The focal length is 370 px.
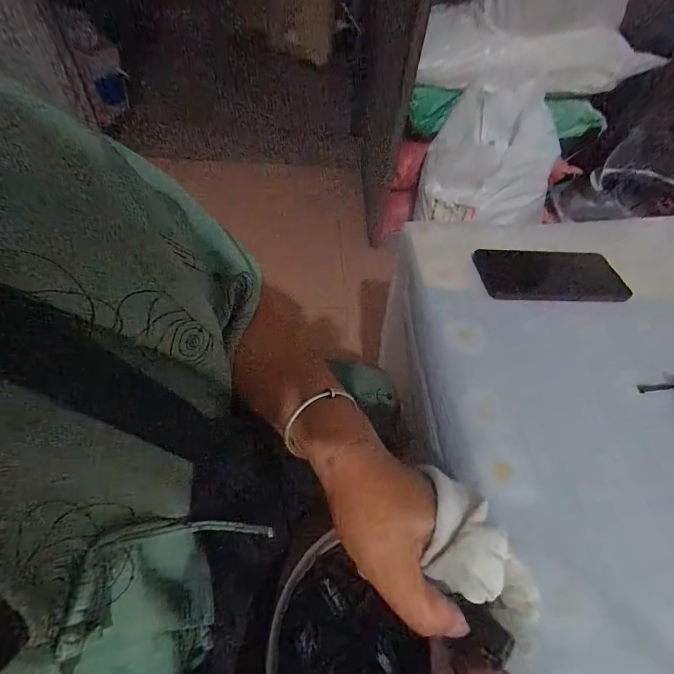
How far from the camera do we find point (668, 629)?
0.770 feet

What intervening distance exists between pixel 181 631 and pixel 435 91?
1264 mm

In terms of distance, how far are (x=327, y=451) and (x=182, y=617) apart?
5.13 inches

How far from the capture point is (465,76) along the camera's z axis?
3.524ft

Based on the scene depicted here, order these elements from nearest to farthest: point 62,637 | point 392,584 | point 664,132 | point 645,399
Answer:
point 62,637, point 392,584, point 645,399, point 664,132

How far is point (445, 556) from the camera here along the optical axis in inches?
7.21

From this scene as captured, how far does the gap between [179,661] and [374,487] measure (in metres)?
0.156

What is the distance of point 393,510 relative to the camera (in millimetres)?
203

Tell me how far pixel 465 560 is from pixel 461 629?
0.164 ft

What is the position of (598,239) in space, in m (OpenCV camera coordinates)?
(0.335, -0.126, 0.477)

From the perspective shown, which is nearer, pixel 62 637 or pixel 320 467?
pixel 62 637

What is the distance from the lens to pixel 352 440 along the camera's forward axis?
0.757 ft

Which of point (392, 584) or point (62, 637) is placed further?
point (392, 584)

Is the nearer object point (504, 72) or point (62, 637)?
point (62, 637)

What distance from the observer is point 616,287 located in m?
0.428

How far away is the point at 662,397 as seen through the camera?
348mm

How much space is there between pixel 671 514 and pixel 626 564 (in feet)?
0.219

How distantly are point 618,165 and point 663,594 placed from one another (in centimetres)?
135.5

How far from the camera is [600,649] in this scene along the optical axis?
22.2 cm

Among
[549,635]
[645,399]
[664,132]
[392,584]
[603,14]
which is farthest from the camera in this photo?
[664,132]

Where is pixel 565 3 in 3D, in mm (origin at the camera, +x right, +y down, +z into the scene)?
(569, -832, 927)

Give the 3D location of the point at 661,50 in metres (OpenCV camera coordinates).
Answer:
(0.826, -0.731, 0.948)

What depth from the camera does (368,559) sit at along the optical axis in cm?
20.4
